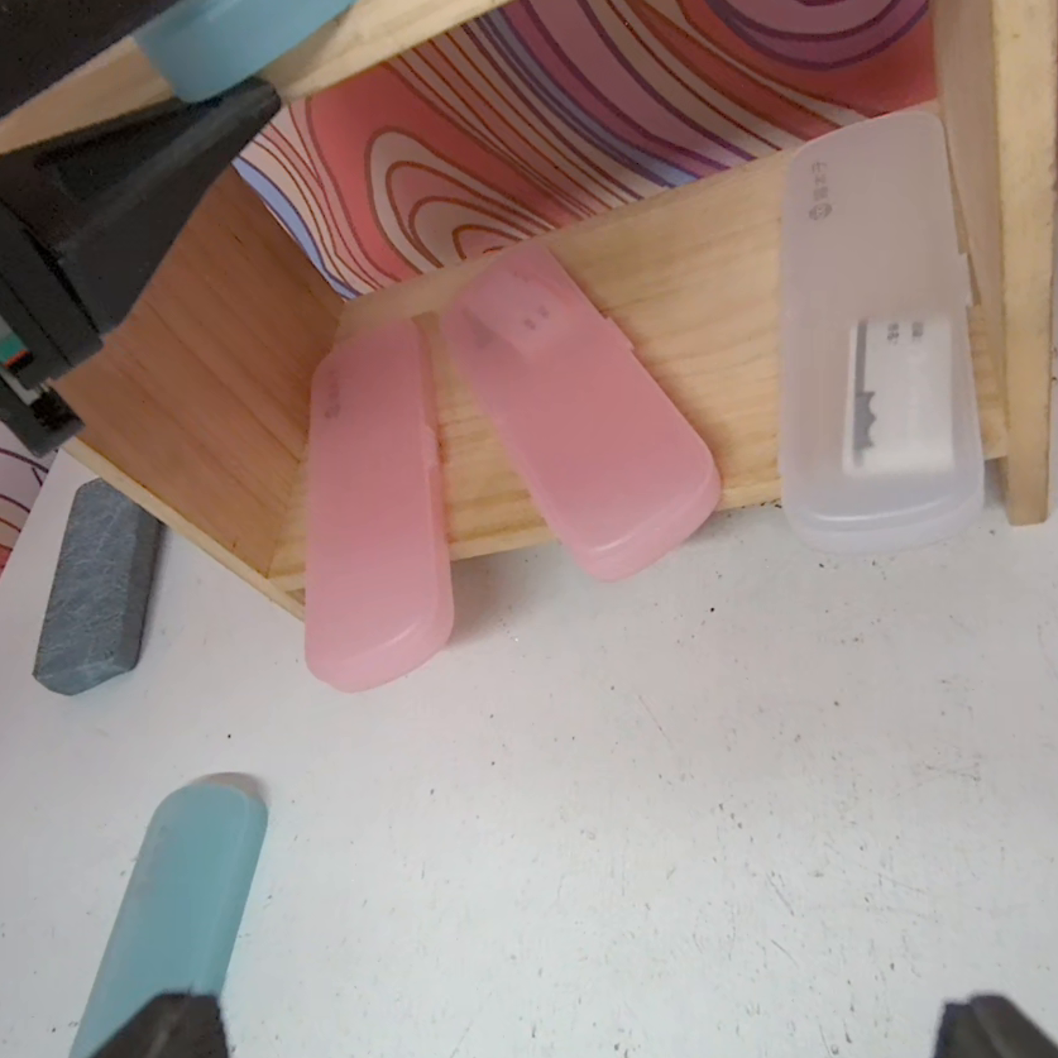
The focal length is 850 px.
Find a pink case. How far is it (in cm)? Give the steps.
Location: (604, 450)
Opposite edges: (511, 459), (640, 362)
Apparent size = sqrt((640 - 511)^2 + (459 - 362)^2) = 161 px
Real size: about 7.6 cm
Depth = focal length * real size / apparent size = 850 * 7.6 / 161 = 40.1 cm
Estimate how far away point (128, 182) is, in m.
0.217
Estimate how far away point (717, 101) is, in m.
0.561
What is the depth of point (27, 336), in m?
0.199
